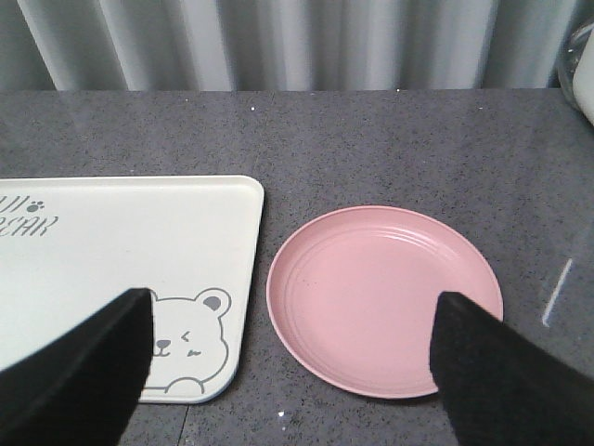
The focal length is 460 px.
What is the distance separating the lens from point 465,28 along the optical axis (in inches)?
25.37

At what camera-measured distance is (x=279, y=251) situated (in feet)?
1.427

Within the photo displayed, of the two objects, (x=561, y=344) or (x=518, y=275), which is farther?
(x=518, y=275)

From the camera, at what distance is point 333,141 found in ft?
2.004

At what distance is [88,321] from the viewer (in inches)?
3.77

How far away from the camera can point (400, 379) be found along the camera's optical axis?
0.358 metres

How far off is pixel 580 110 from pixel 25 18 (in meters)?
0.792

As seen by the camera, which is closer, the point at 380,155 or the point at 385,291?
the point at 385,291

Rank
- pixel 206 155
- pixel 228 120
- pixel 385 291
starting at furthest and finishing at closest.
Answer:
pixel 228 120, pixel 206 155, pixel 385 291

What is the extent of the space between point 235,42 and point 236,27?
2.1cm

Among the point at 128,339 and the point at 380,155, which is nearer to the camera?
the point at 128,339

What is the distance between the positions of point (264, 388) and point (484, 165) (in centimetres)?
36.8

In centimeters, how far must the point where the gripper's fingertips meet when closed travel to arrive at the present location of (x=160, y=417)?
29.1

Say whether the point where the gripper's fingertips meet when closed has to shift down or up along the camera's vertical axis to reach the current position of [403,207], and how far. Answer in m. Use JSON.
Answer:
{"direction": "up", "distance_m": 0.032}

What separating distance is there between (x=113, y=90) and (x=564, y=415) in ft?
2.601

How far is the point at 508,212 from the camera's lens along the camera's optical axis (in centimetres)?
49.6

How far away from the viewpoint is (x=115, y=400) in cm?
9.8

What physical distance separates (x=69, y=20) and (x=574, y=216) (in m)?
0.737

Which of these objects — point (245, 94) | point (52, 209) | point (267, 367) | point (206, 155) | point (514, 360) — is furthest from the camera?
point (245, 94)

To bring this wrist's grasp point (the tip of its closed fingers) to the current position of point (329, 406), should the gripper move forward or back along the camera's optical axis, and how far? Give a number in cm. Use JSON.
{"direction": "forward", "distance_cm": 23.5}

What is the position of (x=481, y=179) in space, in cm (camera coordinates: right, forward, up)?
(21.3, 53.7, 3.5)

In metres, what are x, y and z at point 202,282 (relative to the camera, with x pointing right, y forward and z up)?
(-0.091, 0.445, -0.070)

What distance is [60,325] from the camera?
0.420 meters

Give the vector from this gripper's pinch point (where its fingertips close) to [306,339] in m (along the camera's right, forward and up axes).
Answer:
(0.008, 0.267, -0.079)

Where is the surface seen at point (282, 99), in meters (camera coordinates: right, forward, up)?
(-0.022, 0.700, 0.167)

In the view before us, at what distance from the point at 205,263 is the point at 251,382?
0.134 m

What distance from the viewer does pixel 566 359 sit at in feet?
1.228
